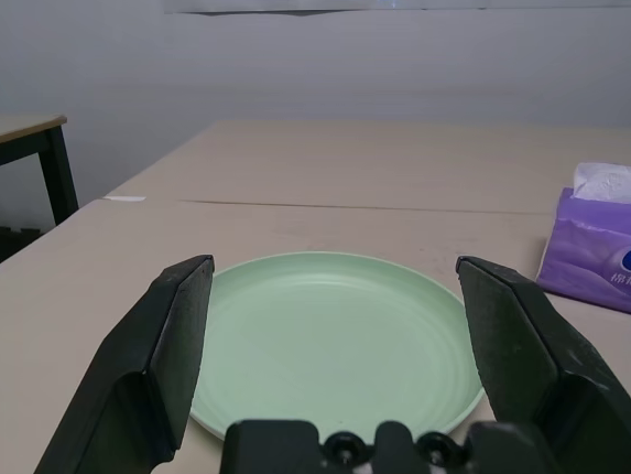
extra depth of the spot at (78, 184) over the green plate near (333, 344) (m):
1.40
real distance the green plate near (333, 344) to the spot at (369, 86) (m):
1.31
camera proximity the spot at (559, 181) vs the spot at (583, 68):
spot at (559, 181)
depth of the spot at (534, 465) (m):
0.06
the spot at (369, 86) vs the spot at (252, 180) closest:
spot at (252, 180)
